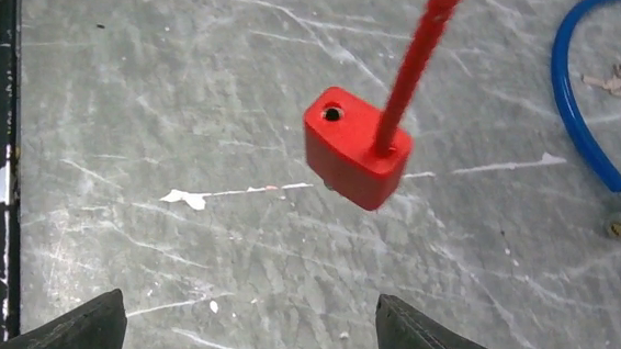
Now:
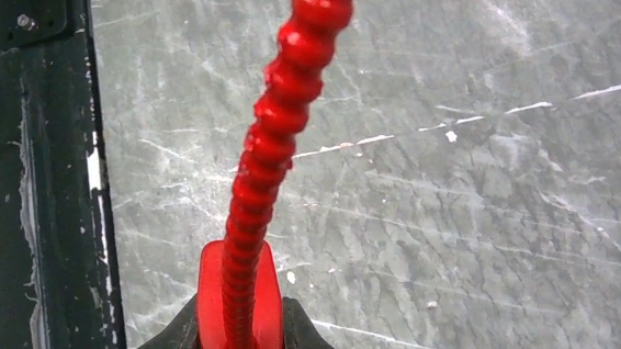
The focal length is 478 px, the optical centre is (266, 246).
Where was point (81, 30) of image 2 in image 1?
[6, 44]
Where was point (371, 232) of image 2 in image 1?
[291, 267]
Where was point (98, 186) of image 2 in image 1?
[5, 200]
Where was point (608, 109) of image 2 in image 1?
[473, 183]
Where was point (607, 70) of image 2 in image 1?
[471, 155]
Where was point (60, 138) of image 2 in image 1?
out of view
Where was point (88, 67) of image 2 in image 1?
[9, 81]
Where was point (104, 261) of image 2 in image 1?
[3, 282]
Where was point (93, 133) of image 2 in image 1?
[7, 146]
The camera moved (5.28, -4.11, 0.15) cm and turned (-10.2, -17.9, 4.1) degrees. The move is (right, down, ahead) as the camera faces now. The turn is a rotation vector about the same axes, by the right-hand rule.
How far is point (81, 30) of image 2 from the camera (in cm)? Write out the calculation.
Same point in image 1: (6, 44)
Lens distortion: small
Corrected for the turn = (6, 44) rotated by (10.2, 17.9, -4.1) degrees = (147, -20)
Parallax in x = 147 - 81 = 66 px
Pixels from centre = 147 - 266 = -119 px
Depth = (focal length × move right - pixels from centre × move ahead) / parallax = (478 × 5.28 - (-119) × 0.15) / 66 = (2523.84 - (-17.85)) / 66 = 2541.69 / 66 = 38.5 cm
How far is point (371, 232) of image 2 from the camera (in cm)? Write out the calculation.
Same point in image 1: (291, 267)
Lens distortion: small
Corrected for the turn = (291, 267) rotated by (10.2, 17.9, -4.1) degrees = (448, 172)
Parallax in x = 448 - 371 = 77 px
Pixels from centre = 448 - 266 = 182 px
Depth = (focal length × move right - pixels from centre × move ahead) / parallax = (478 × 5.28 - 182 × 0.15) / 77 = (2523.84 - 27.3) / 77 = 2496.54 / 77 = 32.4 cm
